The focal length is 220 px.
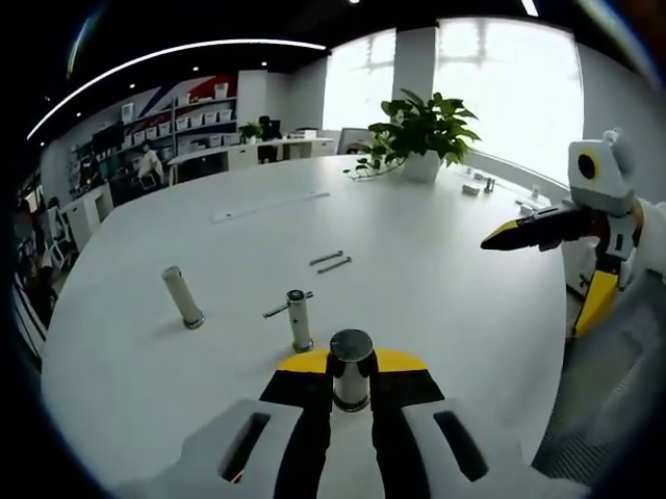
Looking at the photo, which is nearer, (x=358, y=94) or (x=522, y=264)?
(x=522, y=264)

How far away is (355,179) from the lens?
712 mm

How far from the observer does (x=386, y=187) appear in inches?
25.58

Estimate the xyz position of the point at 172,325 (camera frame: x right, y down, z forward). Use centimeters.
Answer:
(-19.1, 7.8, 17.3)

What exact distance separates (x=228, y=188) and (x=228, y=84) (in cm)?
520.8

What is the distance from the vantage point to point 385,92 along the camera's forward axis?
2.578m

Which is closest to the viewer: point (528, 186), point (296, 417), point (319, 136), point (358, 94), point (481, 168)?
point (296, 417)

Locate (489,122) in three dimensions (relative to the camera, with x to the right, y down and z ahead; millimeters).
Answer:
(1484, -1385, 1641)

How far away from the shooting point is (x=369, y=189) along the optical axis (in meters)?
0.613

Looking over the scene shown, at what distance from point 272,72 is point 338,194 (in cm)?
583.1

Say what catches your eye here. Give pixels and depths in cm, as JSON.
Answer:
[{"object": "potted plant", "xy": [421, 136], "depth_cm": 64.9}, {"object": "long thin strip", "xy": [272, 206], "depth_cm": 46.6}]

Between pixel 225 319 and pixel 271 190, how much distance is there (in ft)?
1.473

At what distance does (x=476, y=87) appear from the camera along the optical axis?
5.117 feet

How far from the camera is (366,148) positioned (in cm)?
179.2

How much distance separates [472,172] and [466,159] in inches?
40.10

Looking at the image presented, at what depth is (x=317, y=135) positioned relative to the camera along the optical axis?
4040 millimetres

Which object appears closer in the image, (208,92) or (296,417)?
(296,417)

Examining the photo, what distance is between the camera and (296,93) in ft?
13.715
